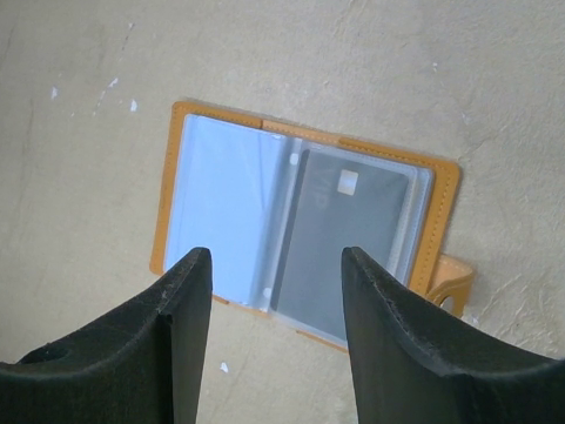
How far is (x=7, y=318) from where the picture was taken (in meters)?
0.388

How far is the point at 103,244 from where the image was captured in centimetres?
33.1

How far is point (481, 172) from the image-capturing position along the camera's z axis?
22.2 centimetres

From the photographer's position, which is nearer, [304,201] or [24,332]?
[304,201]

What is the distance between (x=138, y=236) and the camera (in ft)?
1.040

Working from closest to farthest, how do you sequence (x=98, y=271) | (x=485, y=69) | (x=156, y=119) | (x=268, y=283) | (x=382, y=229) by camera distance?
1. (x=485, y=69)
2. (x=382, y=229)
3. (x=268, y=283)
4. (x=156, y=119)
5. (x=98, y=271)

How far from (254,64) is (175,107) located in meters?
0.054

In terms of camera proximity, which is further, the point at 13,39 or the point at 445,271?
the point at 13,39

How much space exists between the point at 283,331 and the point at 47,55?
0.239 metres

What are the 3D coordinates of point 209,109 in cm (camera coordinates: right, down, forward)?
(-4.0, -5.6, 28.0)

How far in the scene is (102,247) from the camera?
332 millimetres

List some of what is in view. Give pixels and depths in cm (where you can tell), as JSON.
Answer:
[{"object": "dark grey card", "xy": [343, 237]}, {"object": "pale blue card", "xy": [227, 202], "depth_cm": 27.8}, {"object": "card holder", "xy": [302, 226], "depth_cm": 26.1}]

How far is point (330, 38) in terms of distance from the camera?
246 millimetres

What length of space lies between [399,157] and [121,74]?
17.9 cm

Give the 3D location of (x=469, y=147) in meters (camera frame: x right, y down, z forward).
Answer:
(0.082, -0.028, 0.223)

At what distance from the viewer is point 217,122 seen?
0.893ft

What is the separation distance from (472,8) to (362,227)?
10.8 centimetres

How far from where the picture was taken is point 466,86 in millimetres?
220
